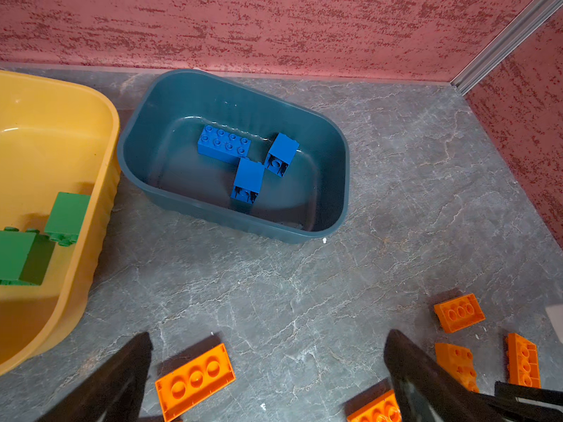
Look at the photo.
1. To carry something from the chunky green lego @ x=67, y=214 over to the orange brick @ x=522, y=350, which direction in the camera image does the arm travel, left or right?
right
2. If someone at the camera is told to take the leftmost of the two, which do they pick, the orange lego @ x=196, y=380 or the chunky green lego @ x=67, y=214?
the chunky green lego
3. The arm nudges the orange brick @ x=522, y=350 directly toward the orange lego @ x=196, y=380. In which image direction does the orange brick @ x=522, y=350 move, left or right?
left
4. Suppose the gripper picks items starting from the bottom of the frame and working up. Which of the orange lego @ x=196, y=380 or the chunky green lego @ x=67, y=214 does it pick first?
the orange lego
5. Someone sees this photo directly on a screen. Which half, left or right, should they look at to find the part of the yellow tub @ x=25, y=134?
left
